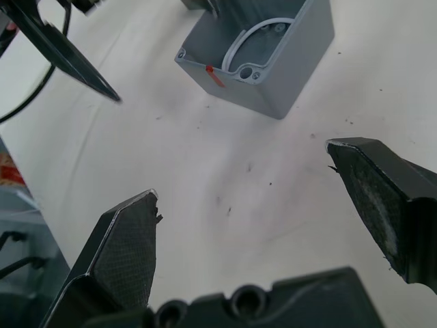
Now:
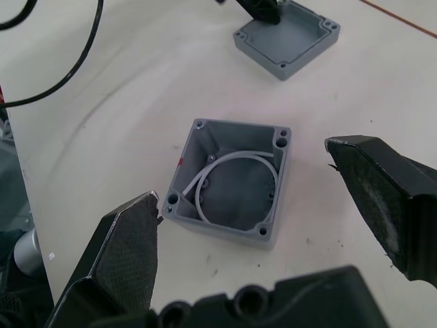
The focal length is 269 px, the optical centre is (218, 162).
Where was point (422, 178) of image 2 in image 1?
on the gripper
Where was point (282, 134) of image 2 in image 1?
moved
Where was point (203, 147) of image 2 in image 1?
moved
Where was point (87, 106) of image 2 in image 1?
[80, 110]
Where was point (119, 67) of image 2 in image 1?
[97, 65]
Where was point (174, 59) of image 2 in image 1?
[143, 35]
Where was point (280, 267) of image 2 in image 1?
[316, 160]
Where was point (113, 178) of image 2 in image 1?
[122, 157]
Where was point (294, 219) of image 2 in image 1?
[312, 109]
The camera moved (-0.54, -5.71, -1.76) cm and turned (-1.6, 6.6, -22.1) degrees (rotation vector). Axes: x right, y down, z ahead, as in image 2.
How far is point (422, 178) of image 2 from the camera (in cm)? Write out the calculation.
Same point in image 1: it moves with the camera, so can't triangulate
Depth ≈ 6.3 cm
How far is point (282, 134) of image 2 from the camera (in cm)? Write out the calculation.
Same point in image 1: it moved, so can't triangulate
Depth ≈ 17.2 cm
